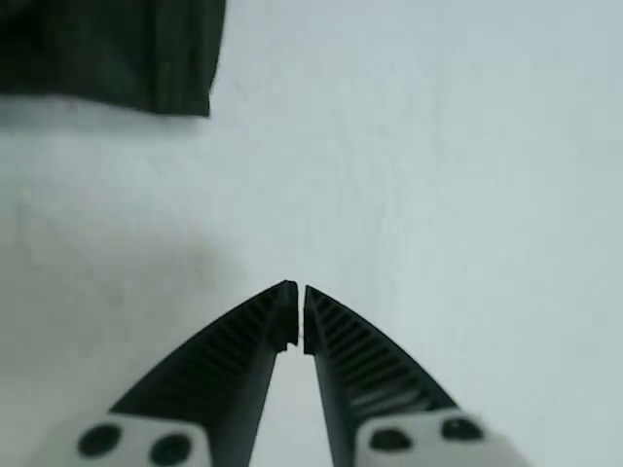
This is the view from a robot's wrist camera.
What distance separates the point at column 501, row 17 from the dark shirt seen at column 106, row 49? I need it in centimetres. They're about 17.1 centimetres apart.
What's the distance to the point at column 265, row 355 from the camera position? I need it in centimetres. That's 10.7 centimetres.
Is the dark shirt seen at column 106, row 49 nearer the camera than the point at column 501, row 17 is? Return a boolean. True
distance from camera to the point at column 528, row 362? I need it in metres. That's 0.184 metres.
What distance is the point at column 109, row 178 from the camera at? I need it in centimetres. Maybe 15.3 centimetres.
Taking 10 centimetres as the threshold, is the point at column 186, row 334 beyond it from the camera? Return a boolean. True
